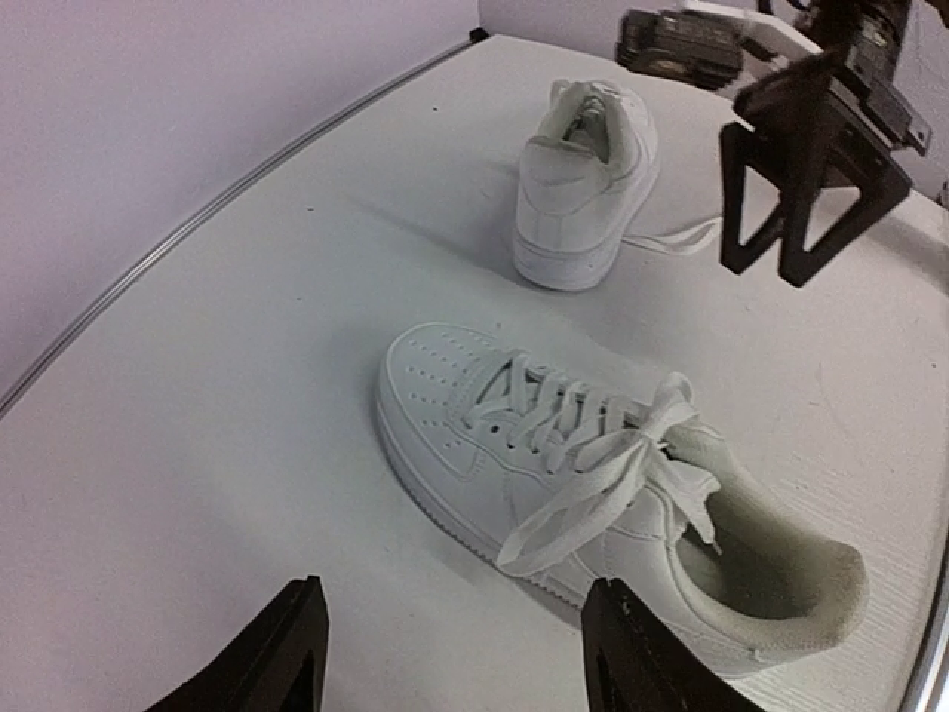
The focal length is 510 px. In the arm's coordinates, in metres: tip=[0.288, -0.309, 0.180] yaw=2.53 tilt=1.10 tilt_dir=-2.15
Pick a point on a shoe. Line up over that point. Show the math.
Shoe: at (590, 159)
Spot straight below the gripper: (483, 649)
Gap right in the image: about 0.074 m
Gap up in the image: about 0.247 m
Image right, in the arm's axes = (cos(yaw), sin(yaw)) = (cos(2.53), sin(2.53)) = (-0.819, 0.574)
Image up, in the arm's axes = (-sin(yaw), cos(yaw)) = (-0.574, -0.819)
Move = gap right * image right + gap up * image up = 0.074 * (-0.819, 0.574) + 0.247 * (-0.574, -0.819) = (-0.202, -0.160) m
Target = tip + move = (0.288, -0.309) + (-0.202, -0.160) = (0.086, -0.469) m
Distance to move = sqrt((-0.202)^2 + (-0.160)^2) = 0.258 m
Lined up before moving (within 0.02 m)? 0.258 >= 0.02, so no
